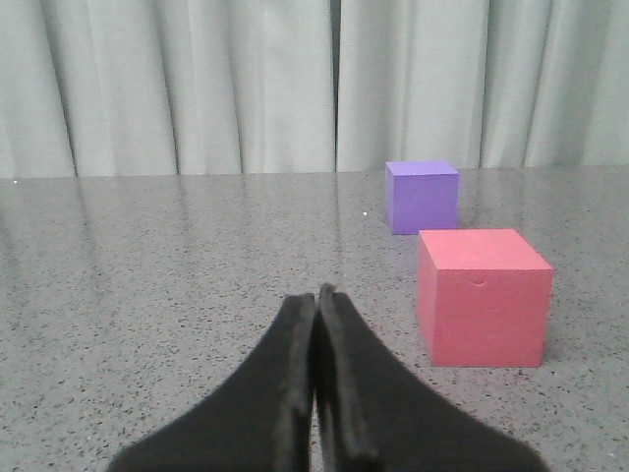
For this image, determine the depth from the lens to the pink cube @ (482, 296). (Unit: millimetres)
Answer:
260 millimetres
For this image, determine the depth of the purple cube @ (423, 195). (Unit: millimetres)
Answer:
452 millimetres
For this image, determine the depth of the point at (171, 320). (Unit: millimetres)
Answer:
336 millimetres
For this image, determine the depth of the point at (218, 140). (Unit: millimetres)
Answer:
686 millimetres
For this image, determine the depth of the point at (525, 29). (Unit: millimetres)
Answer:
622 millimetres
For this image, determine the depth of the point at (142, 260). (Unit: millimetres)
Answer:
434 millimetres
